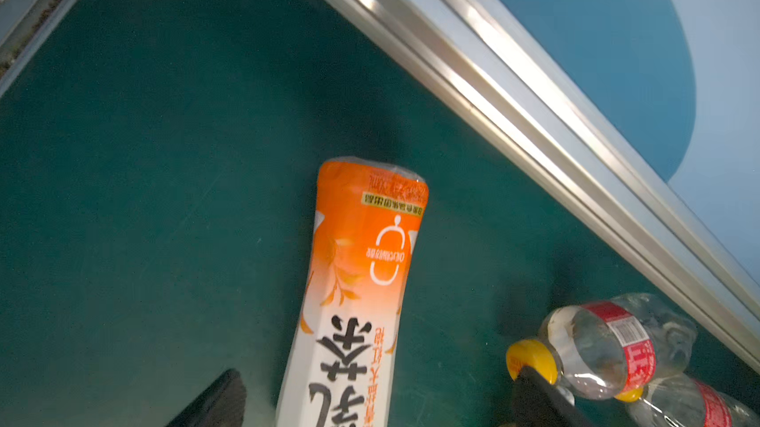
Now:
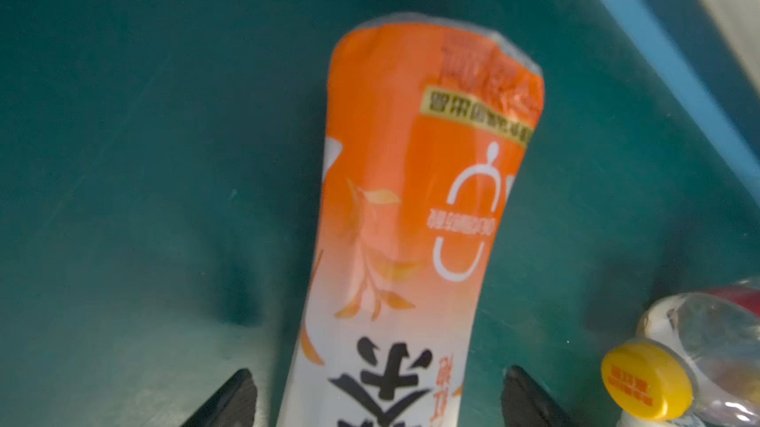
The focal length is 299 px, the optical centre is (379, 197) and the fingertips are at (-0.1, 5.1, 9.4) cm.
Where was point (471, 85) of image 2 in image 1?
[383, 191]
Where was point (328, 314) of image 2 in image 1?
[316, 304]
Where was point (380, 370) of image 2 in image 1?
[343, 333]
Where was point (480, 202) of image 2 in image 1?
[393, 244]
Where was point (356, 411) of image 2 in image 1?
[330, 356]
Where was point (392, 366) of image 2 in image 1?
[350, 330]
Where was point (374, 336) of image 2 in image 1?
[340, 314]
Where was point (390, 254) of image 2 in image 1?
[347, 270]
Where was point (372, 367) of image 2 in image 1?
[339, 331]
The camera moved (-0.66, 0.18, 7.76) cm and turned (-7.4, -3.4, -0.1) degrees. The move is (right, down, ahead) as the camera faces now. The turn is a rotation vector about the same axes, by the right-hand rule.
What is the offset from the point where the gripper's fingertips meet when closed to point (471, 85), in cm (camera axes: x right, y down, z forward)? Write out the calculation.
Match in image 1: (383, 191)
Lens distortion: small, but non-square pixels can throw off triangulation
Depth by eye ≈ 7.7 cm
Right of the camera ≈ 2.4 cm
Down from the camera ≈ -2.7 cm
From the fingertips = (right, down, depth) - fingertips = (2.4, -2.7, 7.7) - (-0.1, 5.1, 9.4) = (2.5, -7.8, -1.7) cm
Is that point where the fingertips would close? no
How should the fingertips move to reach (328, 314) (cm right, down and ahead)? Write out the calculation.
Match in image 1: (316, 304)
Lens distortion: small, but non-square pixels can throw off triangulation
Depth by eye ≈ 8.4 cm
Right of the camera ≈ -1.4 cm
Down from the camera ≈ 3.1 cm
From the fingertips = (right, down, depth) - fingertips = (-1.4, 3.1, 8.4) - (-0.1, 5.1, 9.4) = (-1.3, -2.0, -1.0) cm
Is that point where the fingertips would close? no
